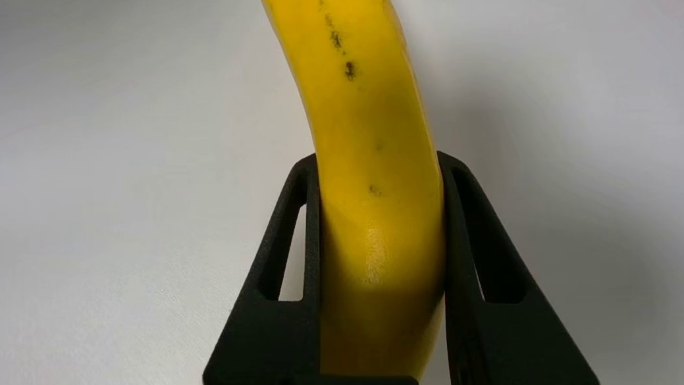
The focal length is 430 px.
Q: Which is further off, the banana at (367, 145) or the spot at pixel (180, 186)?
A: the spot at pixel (180, 186)
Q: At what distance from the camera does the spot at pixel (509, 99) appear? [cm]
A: 21.7 cm
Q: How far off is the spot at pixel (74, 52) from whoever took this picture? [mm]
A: 186 mm
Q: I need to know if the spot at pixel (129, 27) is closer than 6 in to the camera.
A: no
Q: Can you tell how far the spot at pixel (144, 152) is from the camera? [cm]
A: 18.0 cm
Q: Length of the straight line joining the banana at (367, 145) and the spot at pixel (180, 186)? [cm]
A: 10.3 cm
